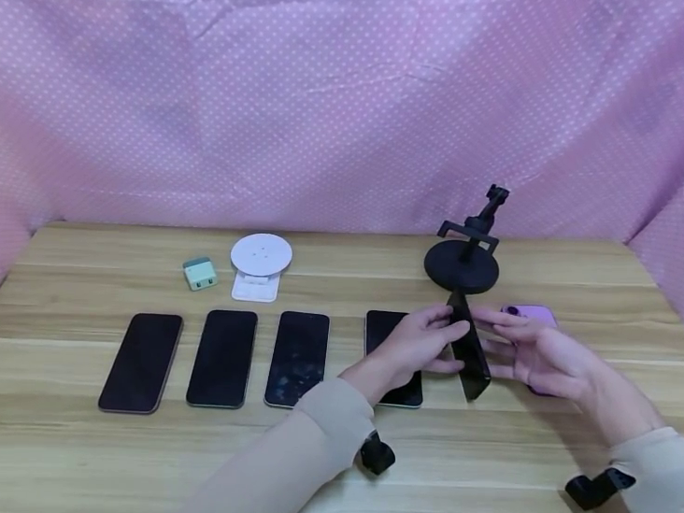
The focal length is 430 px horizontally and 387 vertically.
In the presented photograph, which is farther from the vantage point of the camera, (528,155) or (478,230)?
(528,155)

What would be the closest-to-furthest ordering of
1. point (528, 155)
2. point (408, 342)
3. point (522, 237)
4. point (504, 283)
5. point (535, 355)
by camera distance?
point (408, 342) → point (535, 355) → point (528, 155) → point (504, 283) → point (522, 237)

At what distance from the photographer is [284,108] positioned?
551mm

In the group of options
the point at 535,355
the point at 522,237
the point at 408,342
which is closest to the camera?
the point at 408,342

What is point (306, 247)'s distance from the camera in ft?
2.381

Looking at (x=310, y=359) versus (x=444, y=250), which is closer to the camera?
(x=310, y=359)

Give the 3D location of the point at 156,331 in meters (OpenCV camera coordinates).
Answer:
(-0.246, 0.111, 0.557)

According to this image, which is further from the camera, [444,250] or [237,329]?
[444,250]

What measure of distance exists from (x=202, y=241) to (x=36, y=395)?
0.324 metres

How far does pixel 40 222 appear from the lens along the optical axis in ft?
2.235

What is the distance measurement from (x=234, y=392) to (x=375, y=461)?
184mm

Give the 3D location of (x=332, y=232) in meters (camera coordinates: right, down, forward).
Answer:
(-0.017, -0.046, 0.742)

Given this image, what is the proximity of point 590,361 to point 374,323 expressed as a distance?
25.2cm

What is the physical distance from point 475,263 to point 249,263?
0.347m

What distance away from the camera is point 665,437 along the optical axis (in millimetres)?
422

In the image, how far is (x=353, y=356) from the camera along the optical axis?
0.579 metres

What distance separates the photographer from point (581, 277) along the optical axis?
71.0 centimetres

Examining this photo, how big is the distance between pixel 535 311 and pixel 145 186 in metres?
0.605

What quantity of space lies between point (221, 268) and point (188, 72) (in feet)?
0.987

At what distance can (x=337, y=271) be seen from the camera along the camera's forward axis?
0.685 meters

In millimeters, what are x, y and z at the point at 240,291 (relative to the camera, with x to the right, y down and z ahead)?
(-150, 57, 626)

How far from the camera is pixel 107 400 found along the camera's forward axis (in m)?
0.490

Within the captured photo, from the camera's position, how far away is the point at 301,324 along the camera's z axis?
23.21 inches
